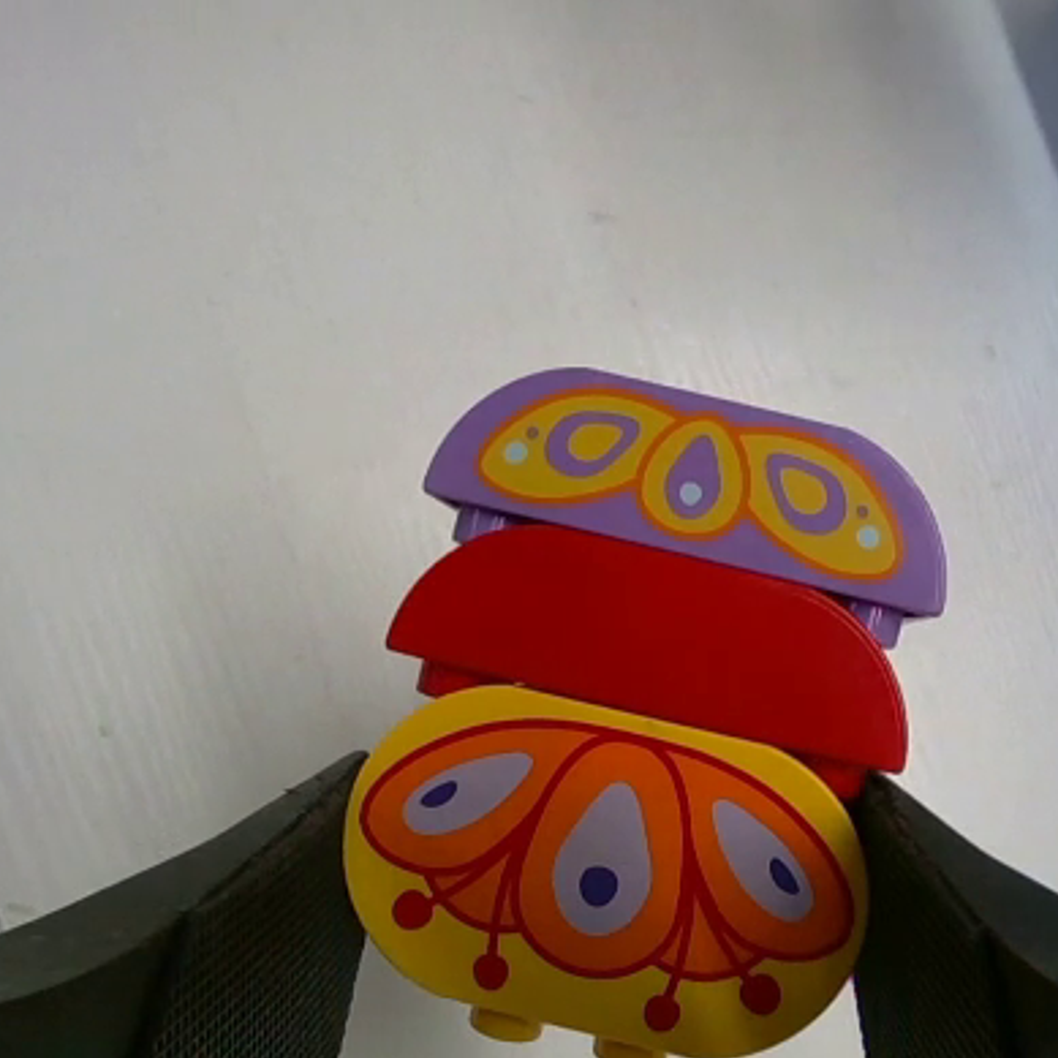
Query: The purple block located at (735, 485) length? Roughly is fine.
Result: 58 millimetres.
